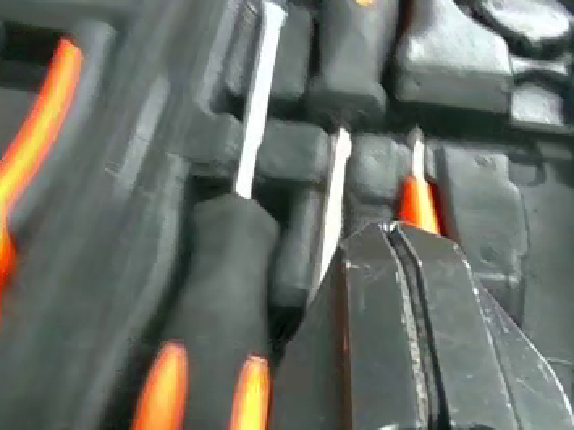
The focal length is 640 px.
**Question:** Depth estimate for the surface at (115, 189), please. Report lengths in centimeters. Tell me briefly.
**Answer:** 13.4 cm.

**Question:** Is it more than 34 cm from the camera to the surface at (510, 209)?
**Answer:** No.

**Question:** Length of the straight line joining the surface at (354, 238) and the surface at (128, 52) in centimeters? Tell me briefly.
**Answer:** Looks like 9.7 cm.

